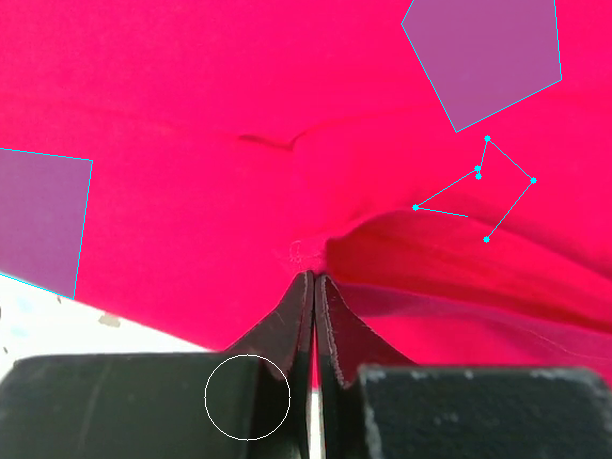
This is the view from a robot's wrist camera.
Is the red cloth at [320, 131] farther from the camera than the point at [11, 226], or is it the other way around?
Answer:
the point at [11, 226]
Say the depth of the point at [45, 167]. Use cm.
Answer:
26.6 cm
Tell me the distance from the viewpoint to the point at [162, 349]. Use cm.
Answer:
27.0 cm
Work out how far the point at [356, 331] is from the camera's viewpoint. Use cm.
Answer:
9.2 cm
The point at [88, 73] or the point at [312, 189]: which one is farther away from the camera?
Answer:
the point at [88, 73]
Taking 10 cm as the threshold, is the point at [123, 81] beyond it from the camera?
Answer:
yes
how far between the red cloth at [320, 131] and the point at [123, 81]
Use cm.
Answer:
11.6 cm
